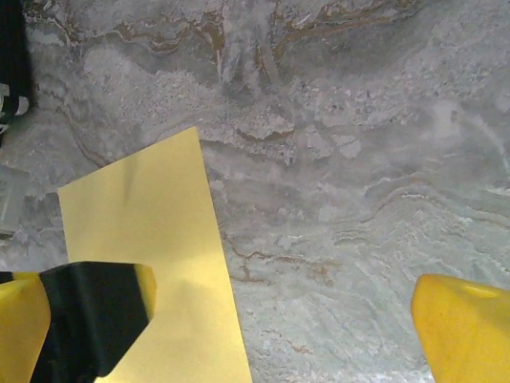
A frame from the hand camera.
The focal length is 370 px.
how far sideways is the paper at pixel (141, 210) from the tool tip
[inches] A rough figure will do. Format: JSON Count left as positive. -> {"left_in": 3}
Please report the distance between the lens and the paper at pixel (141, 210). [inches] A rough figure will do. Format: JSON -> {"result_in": 12}
